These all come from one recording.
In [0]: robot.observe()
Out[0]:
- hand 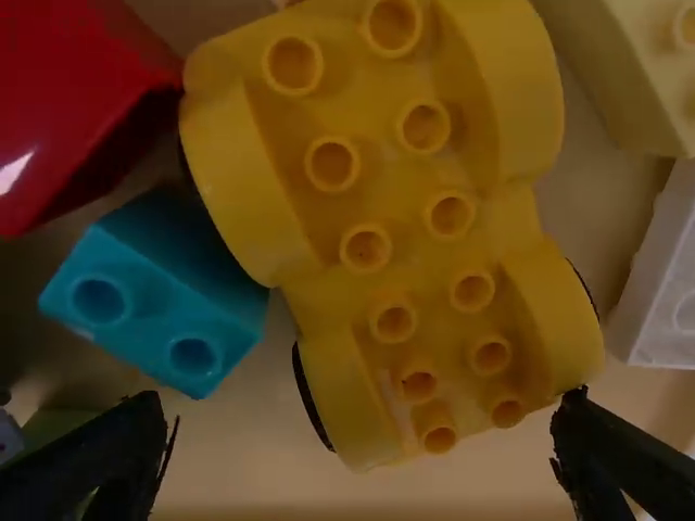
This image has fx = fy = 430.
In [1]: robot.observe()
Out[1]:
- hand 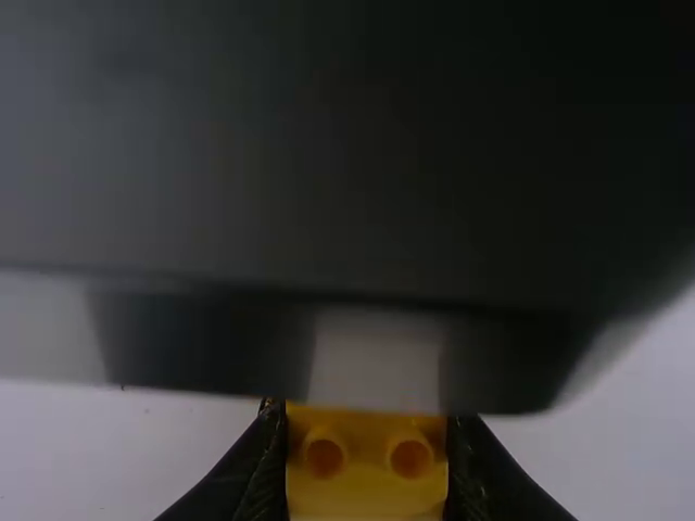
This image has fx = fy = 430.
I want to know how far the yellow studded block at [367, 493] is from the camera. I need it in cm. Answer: 8.3 centimetres
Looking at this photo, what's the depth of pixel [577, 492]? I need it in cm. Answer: 13.5 centimetres
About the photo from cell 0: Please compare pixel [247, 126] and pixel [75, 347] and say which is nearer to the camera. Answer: pixel [247, 126]
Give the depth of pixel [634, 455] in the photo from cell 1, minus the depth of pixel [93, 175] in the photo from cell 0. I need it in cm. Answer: 6.8 centimetres
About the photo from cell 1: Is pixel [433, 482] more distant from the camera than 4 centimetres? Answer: yes
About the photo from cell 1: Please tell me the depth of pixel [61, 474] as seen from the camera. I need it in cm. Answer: 13.9 centimetres
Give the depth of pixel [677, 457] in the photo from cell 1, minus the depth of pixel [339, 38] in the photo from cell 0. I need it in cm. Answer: 7.1 centimetres
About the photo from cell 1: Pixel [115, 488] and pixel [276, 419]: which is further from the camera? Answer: pixel [115, 488]
